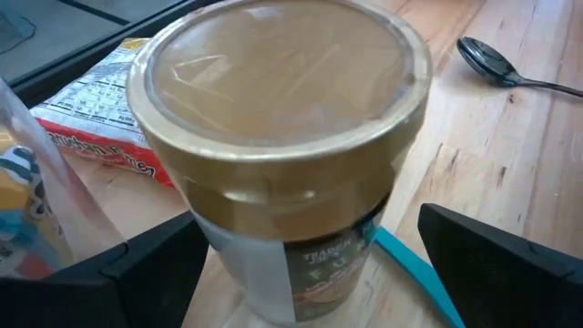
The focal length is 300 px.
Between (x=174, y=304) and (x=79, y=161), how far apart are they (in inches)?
6.39

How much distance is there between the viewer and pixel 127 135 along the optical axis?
15.6 centimetres

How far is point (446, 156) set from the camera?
0.18 metres

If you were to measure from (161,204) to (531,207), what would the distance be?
0.20 meters

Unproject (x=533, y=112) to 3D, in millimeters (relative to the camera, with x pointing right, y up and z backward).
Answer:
(168, 38, -205)

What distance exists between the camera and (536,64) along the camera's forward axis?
9.50 inches

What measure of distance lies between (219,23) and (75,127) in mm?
147

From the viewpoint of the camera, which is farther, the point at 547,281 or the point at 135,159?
the point at 135,159

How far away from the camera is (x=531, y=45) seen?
0.852 feet

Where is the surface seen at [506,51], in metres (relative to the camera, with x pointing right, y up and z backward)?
(0.186, 0.101, -0.255)

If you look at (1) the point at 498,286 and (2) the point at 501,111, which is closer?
(1) the point at 498,286

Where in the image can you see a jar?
[283,137]

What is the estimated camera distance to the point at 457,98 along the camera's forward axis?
217 millimetres

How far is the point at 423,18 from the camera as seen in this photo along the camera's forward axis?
301 millimetres

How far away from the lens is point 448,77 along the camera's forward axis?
23.4 centimetres

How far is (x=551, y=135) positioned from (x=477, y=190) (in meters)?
0.08

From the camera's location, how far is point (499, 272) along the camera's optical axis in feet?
0.24

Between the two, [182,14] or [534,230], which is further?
[182,14]
